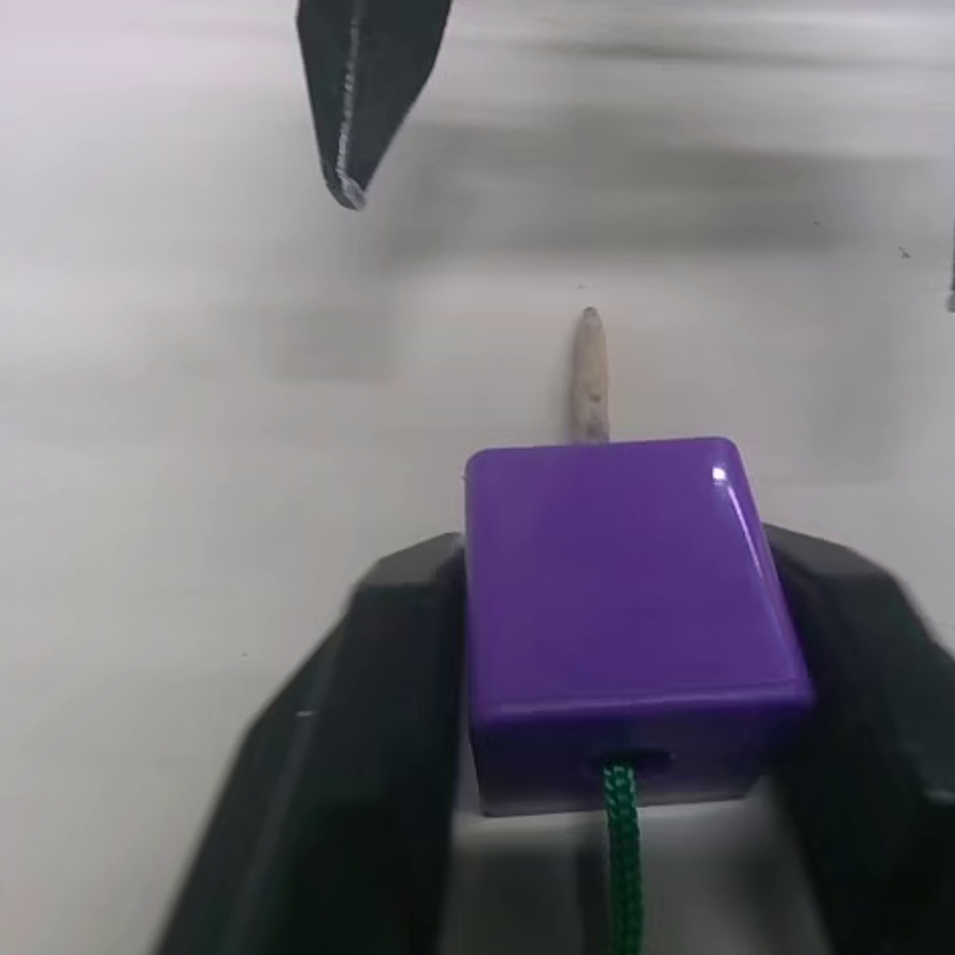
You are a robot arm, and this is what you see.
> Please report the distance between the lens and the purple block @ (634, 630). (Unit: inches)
Approx. 2.9 inches
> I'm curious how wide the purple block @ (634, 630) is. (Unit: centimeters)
Approx. 3.0 centimeters
